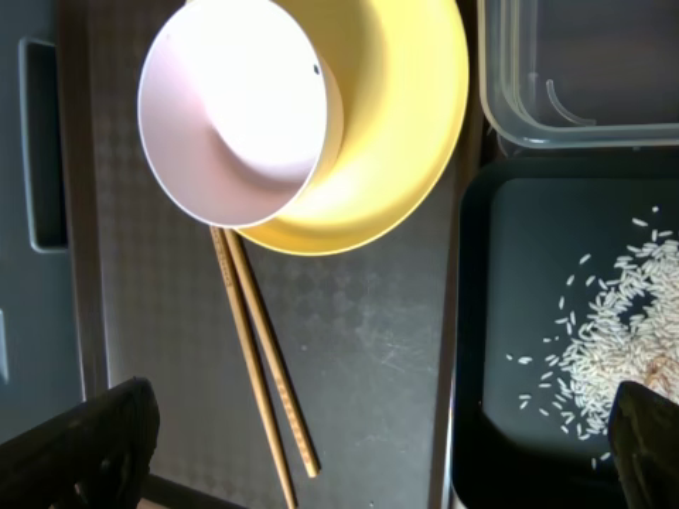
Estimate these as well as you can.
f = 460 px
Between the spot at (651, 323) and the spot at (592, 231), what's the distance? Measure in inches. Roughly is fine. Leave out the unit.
2
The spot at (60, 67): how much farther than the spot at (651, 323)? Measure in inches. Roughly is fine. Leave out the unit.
5
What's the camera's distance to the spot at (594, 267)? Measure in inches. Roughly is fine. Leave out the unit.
9
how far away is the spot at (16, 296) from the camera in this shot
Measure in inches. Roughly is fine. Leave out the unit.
14
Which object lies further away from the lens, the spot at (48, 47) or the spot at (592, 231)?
spot at (48, 47)
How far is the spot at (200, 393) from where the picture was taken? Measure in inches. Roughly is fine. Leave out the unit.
14
